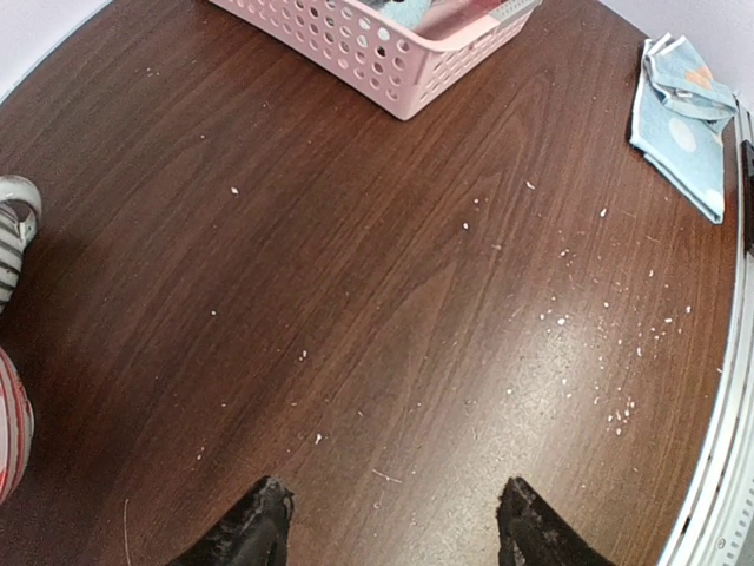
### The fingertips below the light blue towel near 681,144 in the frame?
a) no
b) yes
b

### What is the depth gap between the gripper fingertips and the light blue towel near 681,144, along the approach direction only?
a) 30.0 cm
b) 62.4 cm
a

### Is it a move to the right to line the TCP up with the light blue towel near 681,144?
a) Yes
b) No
a

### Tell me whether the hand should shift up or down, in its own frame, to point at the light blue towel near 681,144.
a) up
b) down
a

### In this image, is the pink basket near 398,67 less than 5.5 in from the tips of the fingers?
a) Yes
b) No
b

